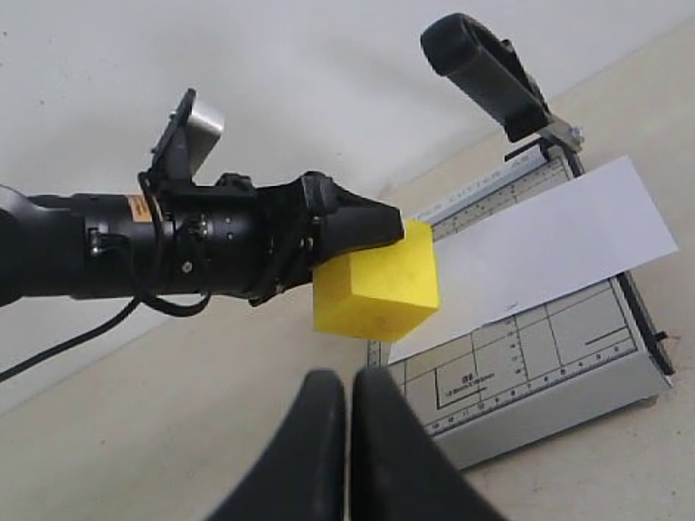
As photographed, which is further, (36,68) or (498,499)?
(36,68)

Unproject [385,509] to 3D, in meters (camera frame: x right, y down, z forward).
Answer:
(0.004, 0.026, 0.079)

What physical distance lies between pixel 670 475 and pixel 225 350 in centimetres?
47.1

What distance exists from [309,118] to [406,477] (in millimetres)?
636

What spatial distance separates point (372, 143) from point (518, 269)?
28.1 centimetres

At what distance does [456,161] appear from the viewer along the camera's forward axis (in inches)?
27.62

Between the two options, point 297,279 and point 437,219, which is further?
point 437,219

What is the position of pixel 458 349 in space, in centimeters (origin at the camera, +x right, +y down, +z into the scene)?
(6.9, 5.5, 45.9)

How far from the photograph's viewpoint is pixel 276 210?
408mm

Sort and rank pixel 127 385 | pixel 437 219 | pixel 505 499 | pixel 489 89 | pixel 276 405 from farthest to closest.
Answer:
pixel 127 385 > pixel 276 405 > pixel 437 219 > pixel 505 499 > pixel 489 89

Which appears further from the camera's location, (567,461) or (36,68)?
(36,68)

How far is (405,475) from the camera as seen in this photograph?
0.085 metres

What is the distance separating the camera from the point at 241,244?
405mm

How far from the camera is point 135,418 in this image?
762mm

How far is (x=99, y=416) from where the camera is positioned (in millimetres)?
819

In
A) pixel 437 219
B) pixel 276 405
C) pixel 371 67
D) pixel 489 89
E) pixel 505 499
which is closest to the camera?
pixel 489 89

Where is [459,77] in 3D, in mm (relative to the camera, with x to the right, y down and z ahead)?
(43, -71, 278)

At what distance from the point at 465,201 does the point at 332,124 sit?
19.3cm

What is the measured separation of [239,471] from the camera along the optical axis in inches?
23.05

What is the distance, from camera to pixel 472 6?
62.3 centimetres

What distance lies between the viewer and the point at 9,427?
0.971m

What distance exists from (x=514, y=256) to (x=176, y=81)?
1.228 feet

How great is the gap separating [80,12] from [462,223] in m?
0.390
